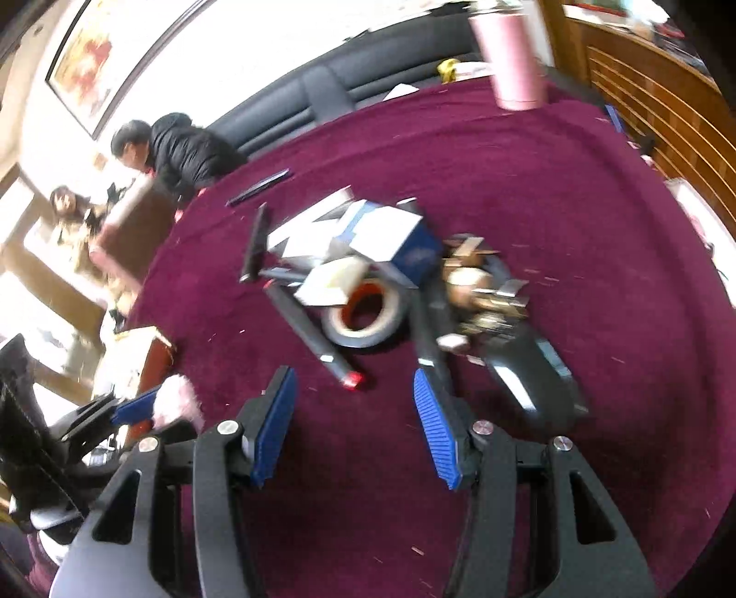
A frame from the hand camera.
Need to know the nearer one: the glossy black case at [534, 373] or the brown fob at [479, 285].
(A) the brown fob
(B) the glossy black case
B
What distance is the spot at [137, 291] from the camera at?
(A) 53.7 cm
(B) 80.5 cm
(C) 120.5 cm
C
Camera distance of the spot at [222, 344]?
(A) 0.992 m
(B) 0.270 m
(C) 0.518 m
B
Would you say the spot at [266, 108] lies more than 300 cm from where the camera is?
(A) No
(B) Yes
A
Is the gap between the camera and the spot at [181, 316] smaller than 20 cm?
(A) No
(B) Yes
A
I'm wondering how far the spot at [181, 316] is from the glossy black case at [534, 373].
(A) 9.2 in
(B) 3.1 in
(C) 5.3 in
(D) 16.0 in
D
